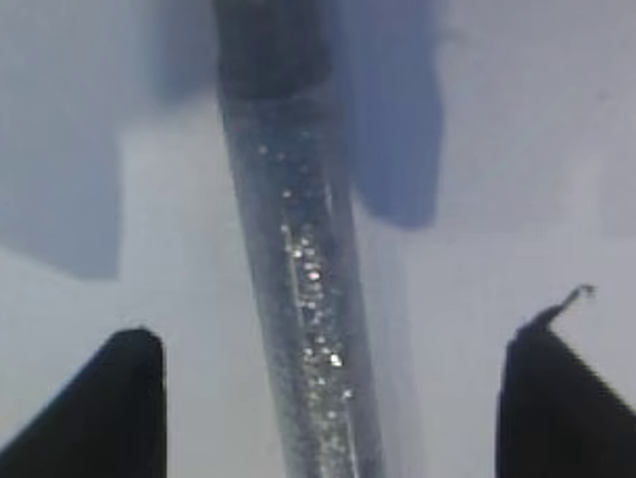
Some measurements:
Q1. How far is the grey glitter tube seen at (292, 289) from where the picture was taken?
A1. Roughly 5.4 inches

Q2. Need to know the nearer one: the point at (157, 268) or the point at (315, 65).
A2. The point at (315, 65)

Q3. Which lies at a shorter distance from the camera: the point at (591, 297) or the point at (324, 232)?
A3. The point at (324, 232)

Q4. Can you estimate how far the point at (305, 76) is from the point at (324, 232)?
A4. Roughly 0.9 inches

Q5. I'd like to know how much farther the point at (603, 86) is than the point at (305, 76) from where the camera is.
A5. Roughly 0.8 inches

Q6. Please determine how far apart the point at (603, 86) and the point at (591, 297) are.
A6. Roughly 1.4 inches

